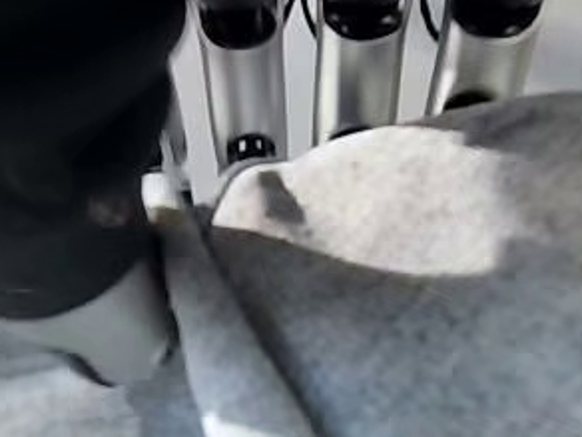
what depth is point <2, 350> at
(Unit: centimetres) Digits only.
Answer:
11.0
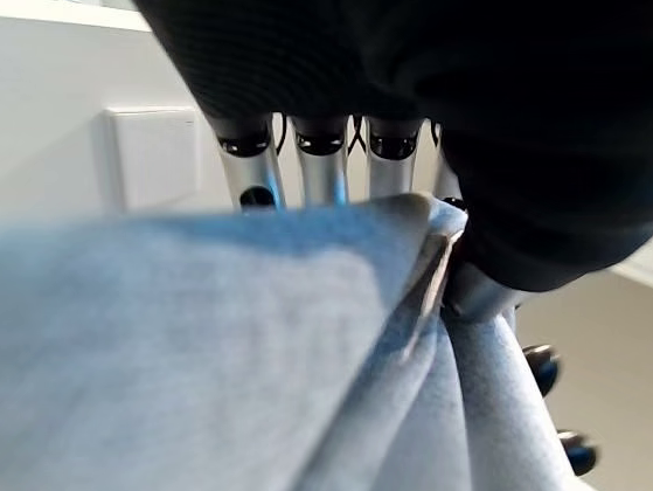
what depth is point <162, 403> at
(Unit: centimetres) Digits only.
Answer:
7.6
